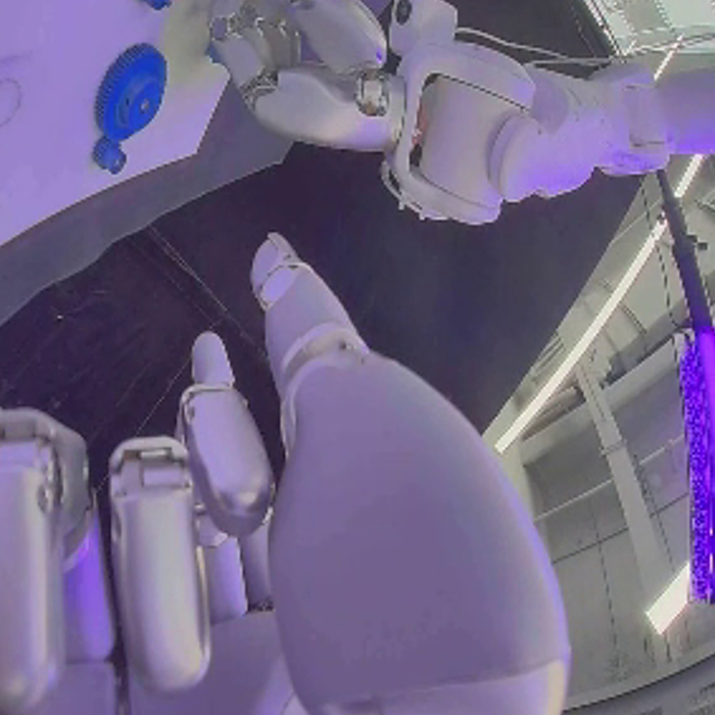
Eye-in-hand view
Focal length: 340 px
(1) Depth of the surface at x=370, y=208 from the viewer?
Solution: Looks like 98.4cm.
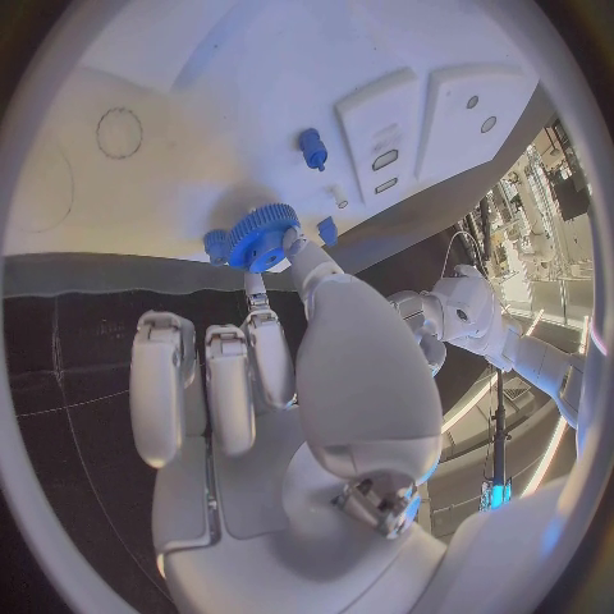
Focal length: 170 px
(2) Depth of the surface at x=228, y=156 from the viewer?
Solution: Looks like 7.9cm.
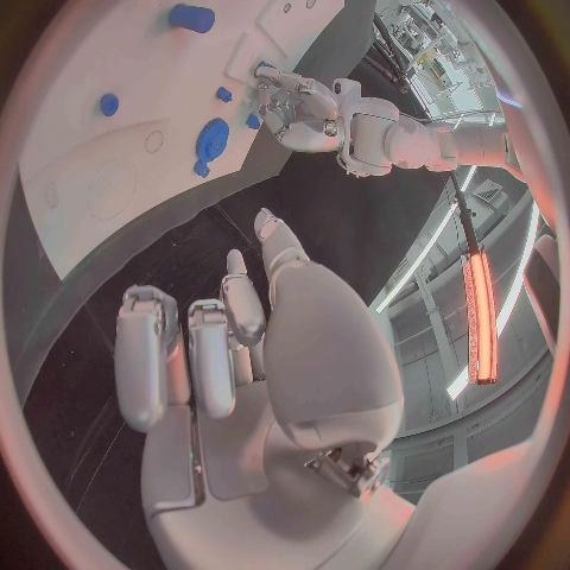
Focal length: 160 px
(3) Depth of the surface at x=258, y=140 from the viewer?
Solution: Looks like 33.7cm.
